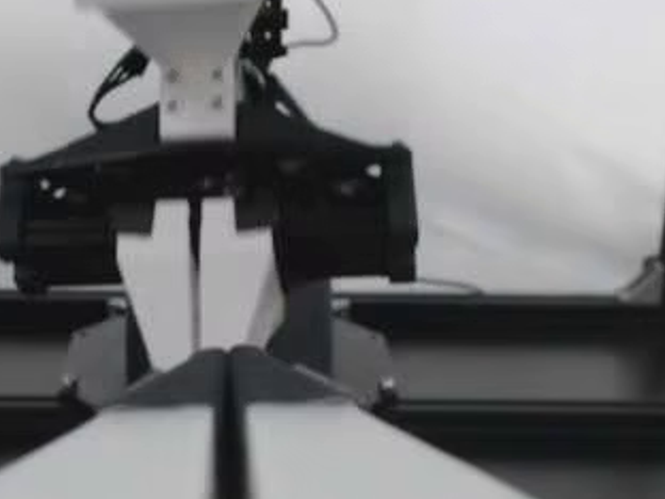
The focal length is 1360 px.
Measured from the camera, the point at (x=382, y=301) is 892 mm away.
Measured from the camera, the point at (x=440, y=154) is 944 mm away.
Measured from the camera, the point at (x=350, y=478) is 84 mm away.
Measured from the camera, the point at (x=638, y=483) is 723 mm away.
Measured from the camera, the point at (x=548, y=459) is 741 mm away.
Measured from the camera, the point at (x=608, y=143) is 938 mm away.
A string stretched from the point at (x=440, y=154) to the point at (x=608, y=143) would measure 113 mm.
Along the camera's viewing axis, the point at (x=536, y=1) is 904 mm out.
